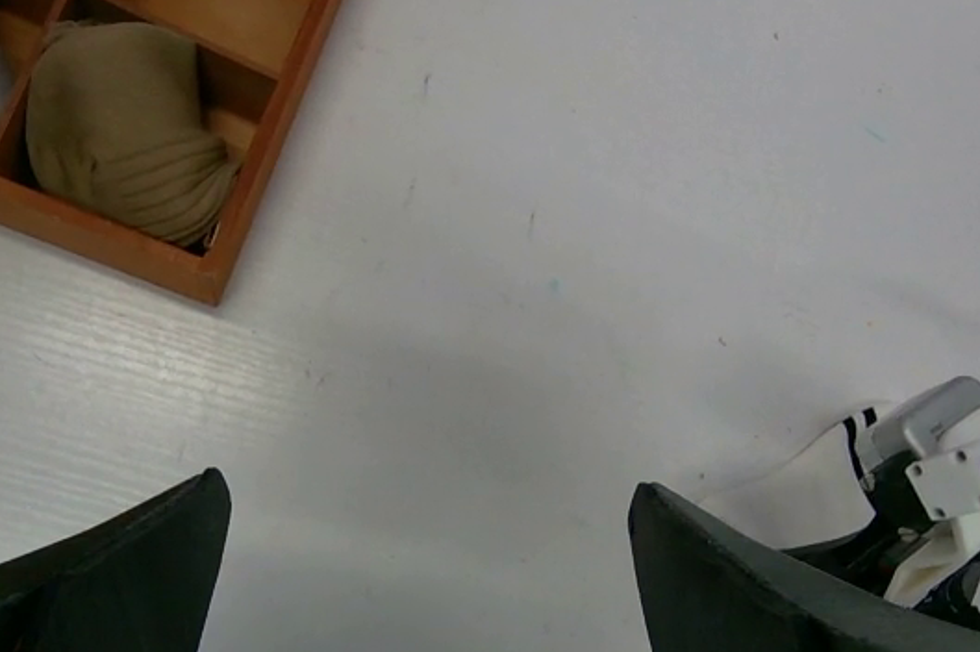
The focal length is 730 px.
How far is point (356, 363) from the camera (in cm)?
34.0
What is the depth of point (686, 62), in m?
0.408
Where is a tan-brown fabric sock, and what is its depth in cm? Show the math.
Location: (119, 145)
Opposite edges: (99, 211), (171, 35)
Size in pixels = √((171 - 99)² + (211 - 35)²) = 190 px
True size ≈ 7.2 cm
Depth = focal length × true size / size in pixels = 730 × 7.2 / 190 = 27.7 cm
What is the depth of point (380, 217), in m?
0.349
